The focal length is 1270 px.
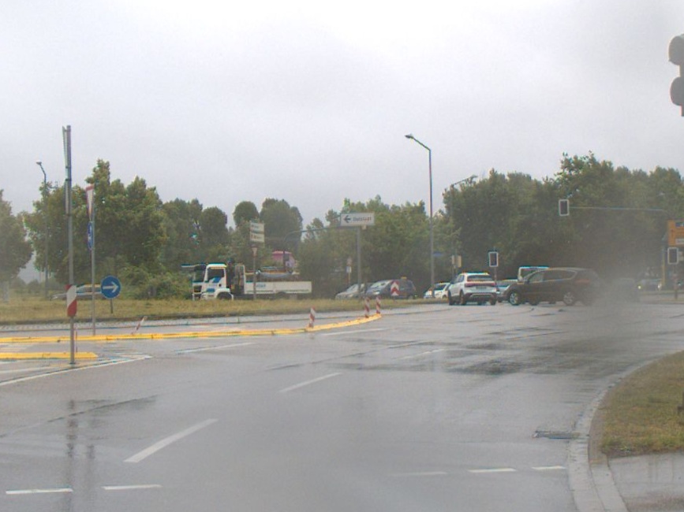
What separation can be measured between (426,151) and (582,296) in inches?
583

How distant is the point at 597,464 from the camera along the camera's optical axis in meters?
10.4

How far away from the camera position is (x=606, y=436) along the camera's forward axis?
11505 mm

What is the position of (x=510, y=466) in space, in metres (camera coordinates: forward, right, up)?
(10.24, 1.35, -1.61)

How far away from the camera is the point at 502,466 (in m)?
10.2

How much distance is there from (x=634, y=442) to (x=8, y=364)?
12.3 meters

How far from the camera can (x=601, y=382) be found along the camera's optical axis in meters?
17.3

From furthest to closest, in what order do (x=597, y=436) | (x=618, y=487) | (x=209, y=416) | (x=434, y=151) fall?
(x=434, y=151)
(x=209, y=416)
(x=597, y=436)
(x=618, y=487)

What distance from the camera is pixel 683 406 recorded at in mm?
13009

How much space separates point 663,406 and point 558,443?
1940 mm

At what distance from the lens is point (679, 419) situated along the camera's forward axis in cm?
1239

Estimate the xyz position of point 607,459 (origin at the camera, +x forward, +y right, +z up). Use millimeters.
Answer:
(10816, 2237, -1641)

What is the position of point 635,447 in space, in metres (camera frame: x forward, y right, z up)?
(11.06, 2.53, -1.57)

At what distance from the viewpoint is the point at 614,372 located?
1844 centimetres

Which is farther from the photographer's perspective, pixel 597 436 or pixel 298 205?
pixel 298 205

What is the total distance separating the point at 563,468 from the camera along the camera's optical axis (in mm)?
10255

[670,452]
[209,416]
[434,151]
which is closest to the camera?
[670,452]

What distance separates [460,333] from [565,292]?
97.5ft

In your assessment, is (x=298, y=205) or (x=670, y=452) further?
(x=298, y=205)

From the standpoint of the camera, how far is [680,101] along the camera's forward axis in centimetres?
873

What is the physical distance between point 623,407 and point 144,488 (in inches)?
245

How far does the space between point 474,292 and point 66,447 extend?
44.4m
